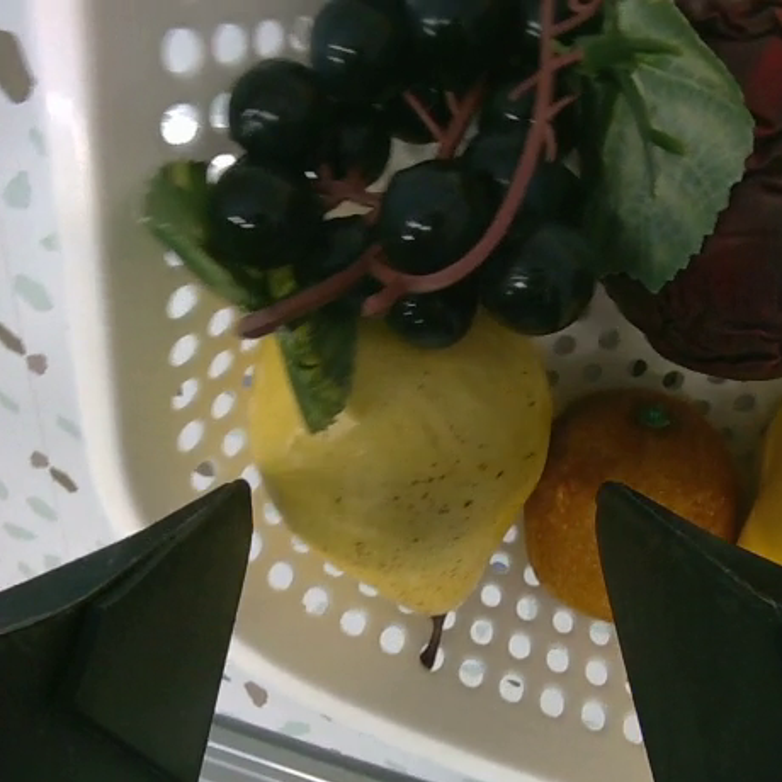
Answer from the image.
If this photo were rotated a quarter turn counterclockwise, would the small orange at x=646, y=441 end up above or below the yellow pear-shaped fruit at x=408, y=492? Above.
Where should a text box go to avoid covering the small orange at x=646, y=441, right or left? Left.
